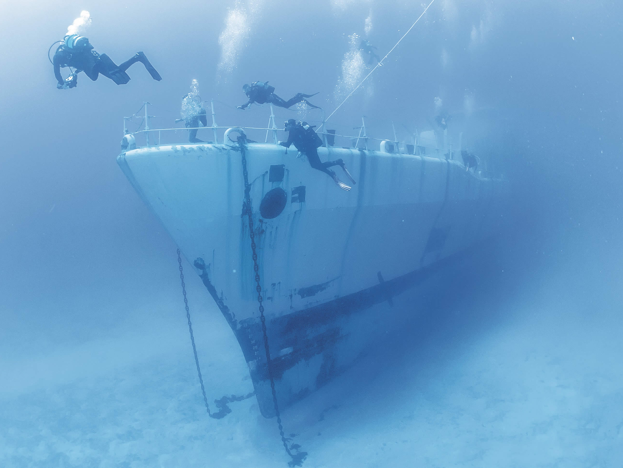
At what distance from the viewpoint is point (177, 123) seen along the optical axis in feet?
24.6

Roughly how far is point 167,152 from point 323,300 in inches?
186

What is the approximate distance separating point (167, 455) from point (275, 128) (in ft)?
23.1

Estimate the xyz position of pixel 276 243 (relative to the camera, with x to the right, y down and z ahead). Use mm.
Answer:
(-705, 191, 7471)

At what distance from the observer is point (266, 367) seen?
7.68 meters

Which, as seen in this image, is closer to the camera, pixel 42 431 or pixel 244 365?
pixel 42 431

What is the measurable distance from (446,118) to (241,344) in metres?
15.4

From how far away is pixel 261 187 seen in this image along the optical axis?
22.7 ft

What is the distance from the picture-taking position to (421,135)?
835 inches

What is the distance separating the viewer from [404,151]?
34.6 feet

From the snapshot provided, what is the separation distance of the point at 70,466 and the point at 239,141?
771 cm

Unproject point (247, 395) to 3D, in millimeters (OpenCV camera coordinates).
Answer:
(-1684, 4215, 9683)

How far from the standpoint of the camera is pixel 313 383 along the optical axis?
854cm

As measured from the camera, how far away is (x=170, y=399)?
32.3ft

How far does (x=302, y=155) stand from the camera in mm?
7334

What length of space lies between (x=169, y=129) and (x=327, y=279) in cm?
469

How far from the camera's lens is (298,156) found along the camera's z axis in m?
7.30

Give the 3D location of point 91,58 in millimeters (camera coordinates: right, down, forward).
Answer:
(-3006, -2397, 5006)

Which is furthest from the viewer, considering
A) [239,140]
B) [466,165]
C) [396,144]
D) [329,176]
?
[466,165]

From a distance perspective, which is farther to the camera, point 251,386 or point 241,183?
point 251,386

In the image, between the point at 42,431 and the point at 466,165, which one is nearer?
the point at 42,431

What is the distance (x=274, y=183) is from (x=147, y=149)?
7.48 feet

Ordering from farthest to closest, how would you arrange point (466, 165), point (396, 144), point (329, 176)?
point (466, 165) > point (396, 144) > point (329, 176)
